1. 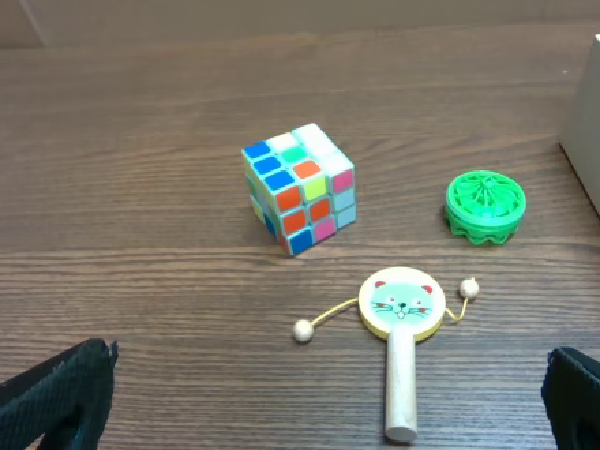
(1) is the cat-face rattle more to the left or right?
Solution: Right
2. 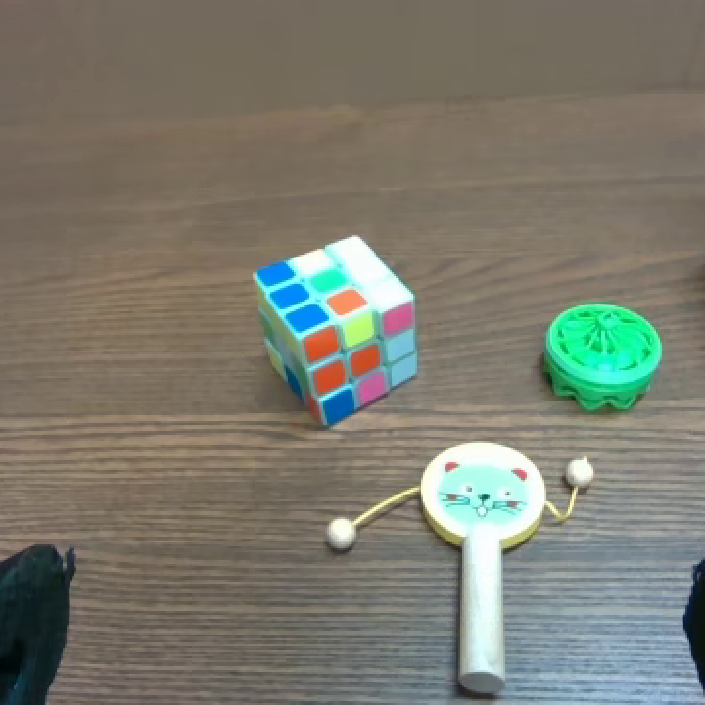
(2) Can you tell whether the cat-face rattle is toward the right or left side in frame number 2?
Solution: Right
